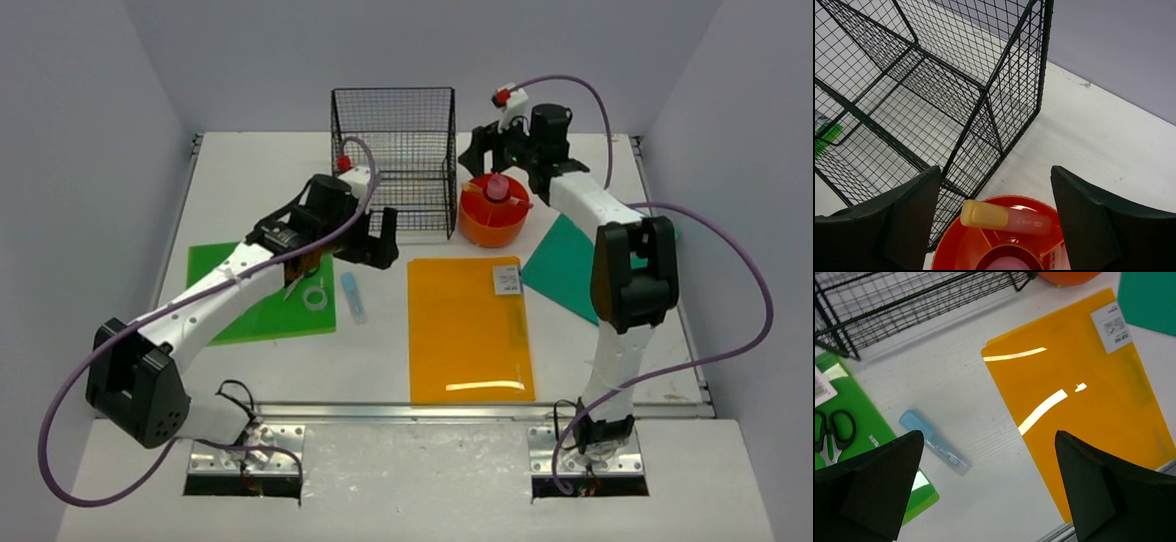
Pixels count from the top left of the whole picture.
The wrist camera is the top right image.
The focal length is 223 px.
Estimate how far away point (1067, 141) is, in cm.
33.0
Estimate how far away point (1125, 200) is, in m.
0.086
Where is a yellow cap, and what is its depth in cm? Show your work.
Position in the image: (1004, 219)
Endpoints: (961, 212), (1007, 217)
Size in pixels = √((1007 − 961)² + (217 − 212)²) = 46 px
Physical size ≈ 4.3 cm
Distance = focal length × physical size / size in pixels = 223 × 4.3 / 46 = 20.8 cm
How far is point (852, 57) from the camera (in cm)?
44.0
